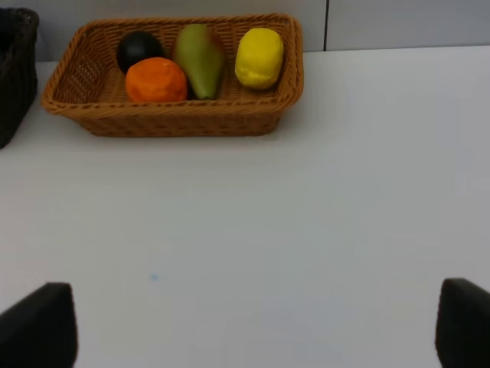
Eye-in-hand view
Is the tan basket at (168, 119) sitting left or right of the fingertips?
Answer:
Left, judging by the image.
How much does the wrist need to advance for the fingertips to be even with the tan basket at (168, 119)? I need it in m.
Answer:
The tan basket at (168, 119) is 0.410 m ahead.
